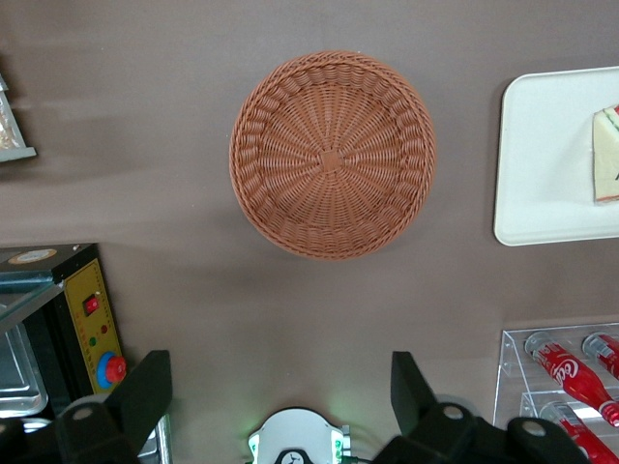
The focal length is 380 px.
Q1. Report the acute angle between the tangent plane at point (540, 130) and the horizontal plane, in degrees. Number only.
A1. 0

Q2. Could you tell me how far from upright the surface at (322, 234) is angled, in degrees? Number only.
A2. 42

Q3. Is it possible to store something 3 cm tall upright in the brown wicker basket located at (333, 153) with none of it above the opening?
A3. yep

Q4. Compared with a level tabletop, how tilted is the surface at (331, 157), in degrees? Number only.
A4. 0

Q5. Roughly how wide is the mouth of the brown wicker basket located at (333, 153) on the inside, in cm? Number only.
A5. 27

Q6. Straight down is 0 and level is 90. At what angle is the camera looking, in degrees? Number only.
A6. 17

